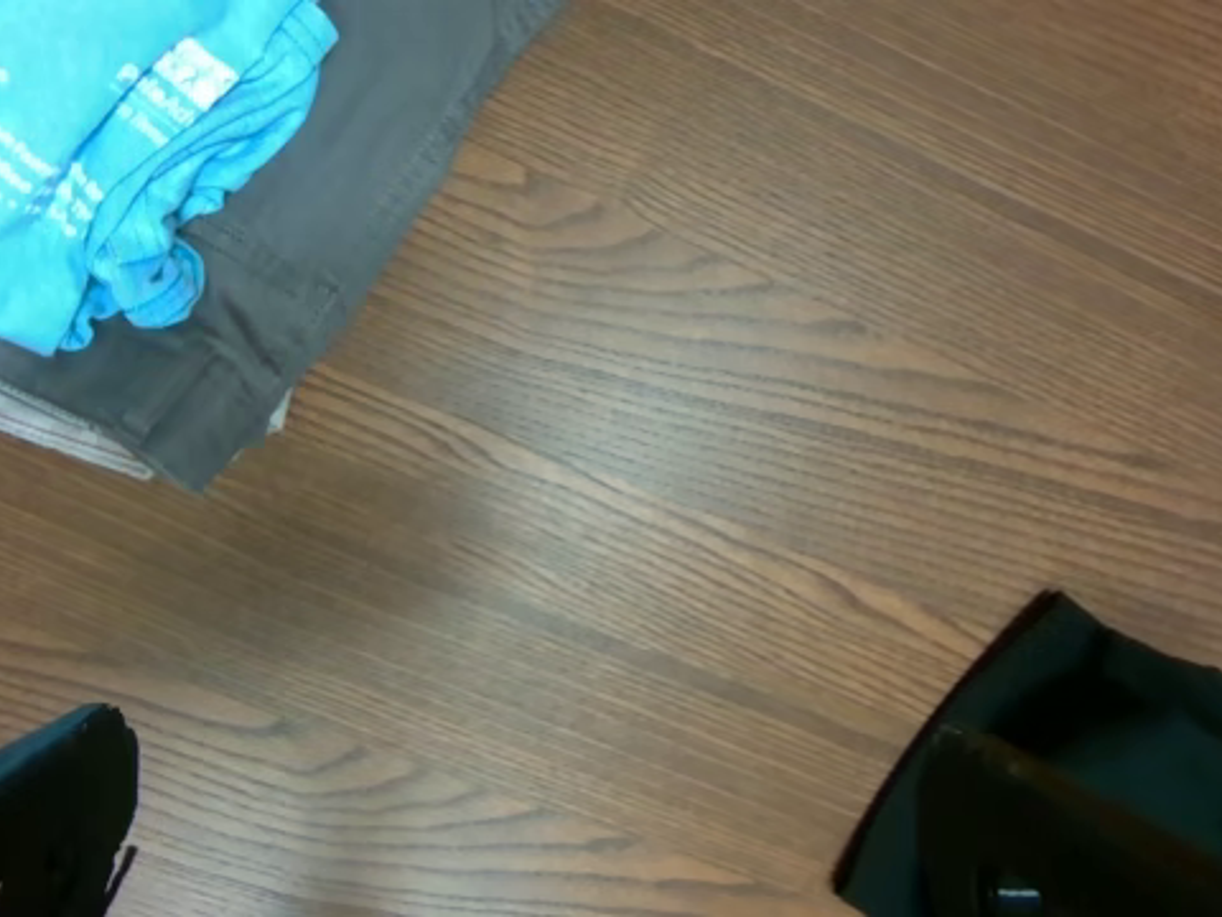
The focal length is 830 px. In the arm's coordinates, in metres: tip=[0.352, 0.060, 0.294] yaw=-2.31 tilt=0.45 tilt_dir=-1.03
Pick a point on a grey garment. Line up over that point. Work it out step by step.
Grey garment: at (176, 390)
Spot straight below the gripper: (439, 515)
Gap right in the picture ≈ -0.099 m
Gap up in the picture ≈ 0.053 m
Picture right, in the arm's axes = (cos(yaw), sin(yaw)) = (cos(-2.31), sin(-2.31)) = (-0.674, -0.739)
Picture up, in the arm's axes = (-sin(yaw), cos(yaw)) = (0.739, -0.674)
Move = gap right × picture right + gap up × picture up = -0.099 × (-0.674, -0.739) + 0.053 × (0.739, -0.674) = (0.106, 0.037) m
Target = tip + move = (0.352, 0.060) + (0.106, 0.037) = (0.458, 0.097) m
Distance to move = √(0.106² + 0.037²) = 0.112 m
Lined up before moving (within 0.02 m)? 0.112 ≥ 0.02, so no
